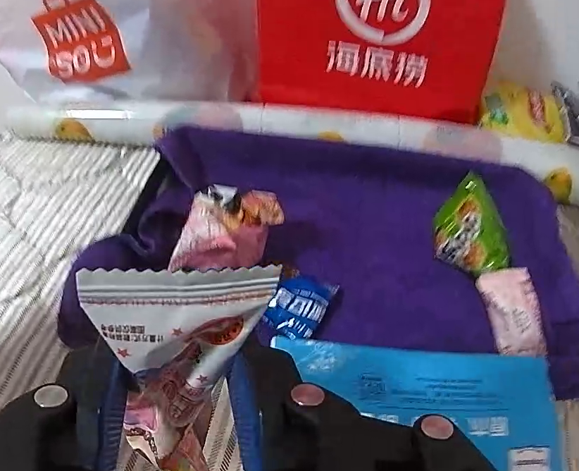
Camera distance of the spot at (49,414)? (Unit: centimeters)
Approx. 7 centimeters.

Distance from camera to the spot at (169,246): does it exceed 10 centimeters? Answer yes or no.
Yes.

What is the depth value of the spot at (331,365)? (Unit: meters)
Approx. 0.19 meters.

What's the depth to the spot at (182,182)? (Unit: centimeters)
Approx. 34 centimeters.

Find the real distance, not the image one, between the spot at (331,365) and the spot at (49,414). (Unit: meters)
Approx. 0.14 meters.

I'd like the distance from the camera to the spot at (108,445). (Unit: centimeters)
Approx. 7 centimeters.

